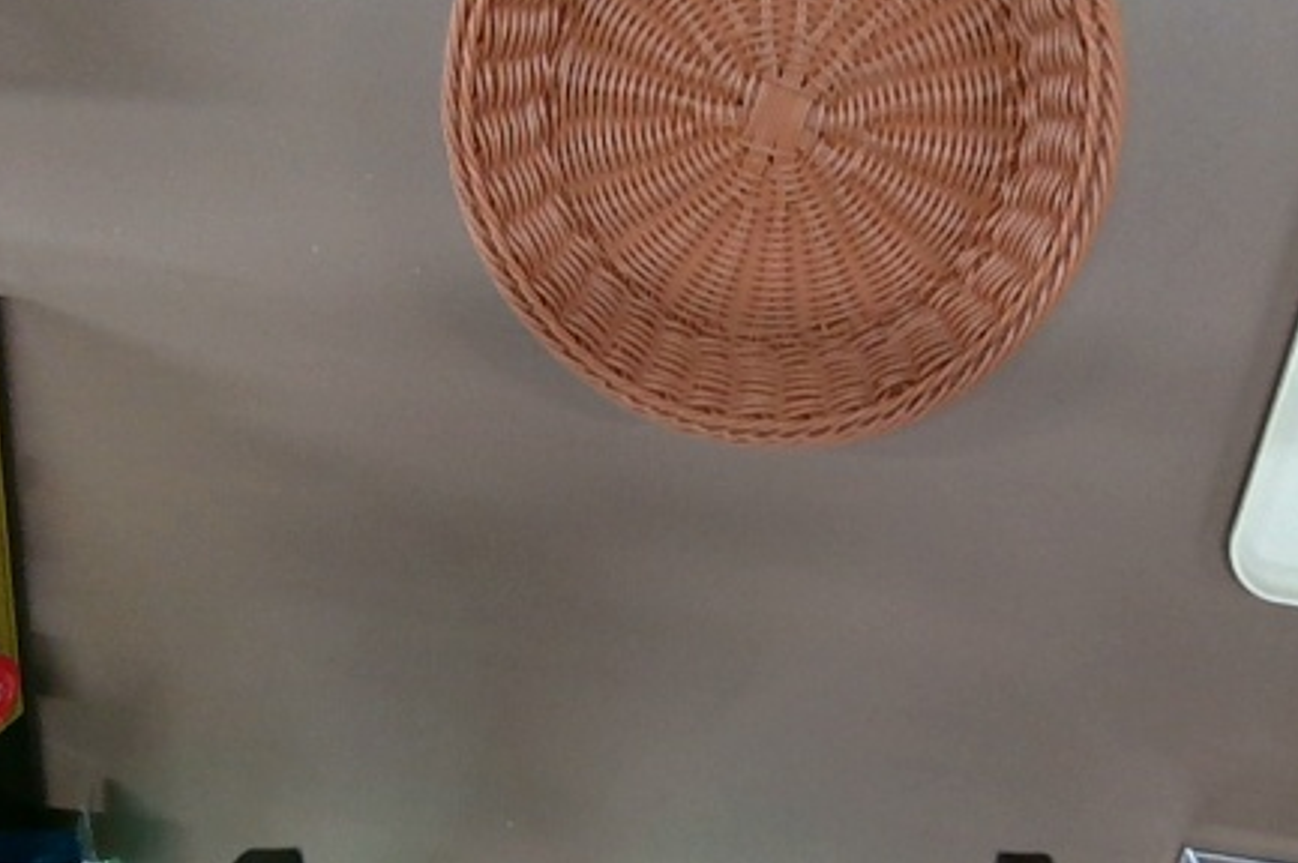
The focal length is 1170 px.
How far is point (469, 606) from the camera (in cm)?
66.1
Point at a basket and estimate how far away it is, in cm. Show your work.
Location: (786, 61)
Edge pixels: (445, 103), (1119, 103)
Size in pixels = 1119 - 445 = 674 px
Real size ≈ 28.9 cm
Depth = focal length × real size / size in pixels = 1170 × 28.9 / 674 = 50.2 cm
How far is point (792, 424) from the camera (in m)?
0.55
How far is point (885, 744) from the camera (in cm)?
67.3
